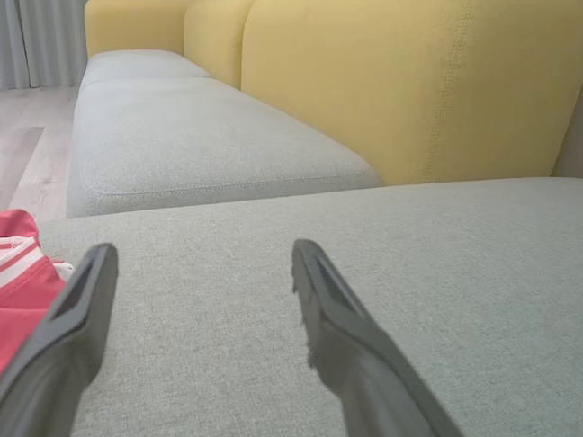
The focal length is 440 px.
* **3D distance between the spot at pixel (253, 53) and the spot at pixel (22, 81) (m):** 2.7
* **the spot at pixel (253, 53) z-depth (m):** 1.6
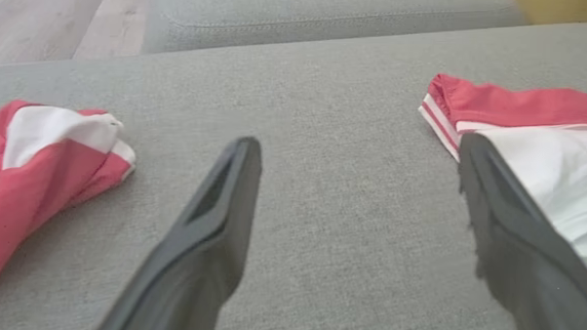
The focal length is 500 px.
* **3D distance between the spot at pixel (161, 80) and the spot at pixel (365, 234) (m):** 0.2
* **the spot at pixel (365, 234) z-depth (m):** 0.3
